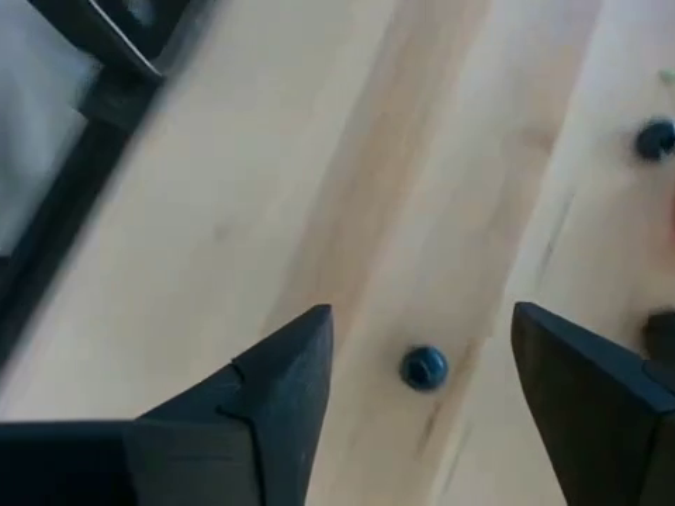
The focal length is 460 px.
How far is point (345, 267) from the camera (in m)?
0.159
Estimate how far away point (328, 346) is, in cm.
9.9
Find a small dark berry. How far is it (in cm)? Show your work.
Pixel: (660, 138)
Opposite edges: (643, 126), (671, 154)
Size in the image = sqrt((671 - 643)**2 + (154 - 126)**2) = 40 px
Physical size ~ 1.5 cm
Distance from the camera = focal length * physical size / size in the image = 460 * 1.5 / 40 = 17.2 cm
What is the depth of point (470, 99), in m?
0.173
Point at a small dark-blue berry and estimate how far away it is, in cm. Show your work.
Pixel: (425, 366)
Opposite edges: (401, 363), (446, 374)
Size in the image = sqrt((446 - 401)**2 + (374 - 363)**2) = 46 px
Physical size ~ 1.5 cm
Distance from the camera = focal length * physical size / size in the image = 460 * 1.5 / 46 = 15.0 cm
